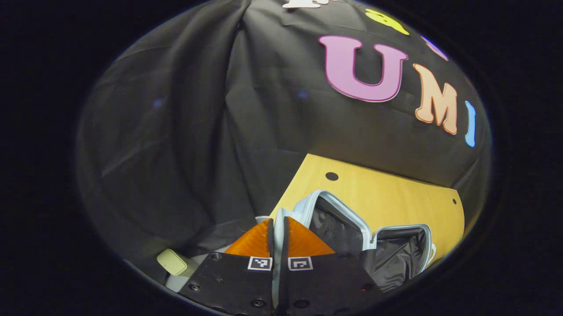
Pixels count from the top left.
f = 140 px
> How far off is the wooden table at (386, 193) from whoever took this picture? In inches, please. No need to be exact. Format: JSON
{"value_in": 17}
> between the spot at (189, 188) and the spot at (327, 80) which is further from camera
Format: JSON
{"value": "spot at (189, 188)"}
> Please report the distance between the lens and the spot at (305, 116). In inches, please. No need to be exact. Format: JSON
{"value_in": 22}
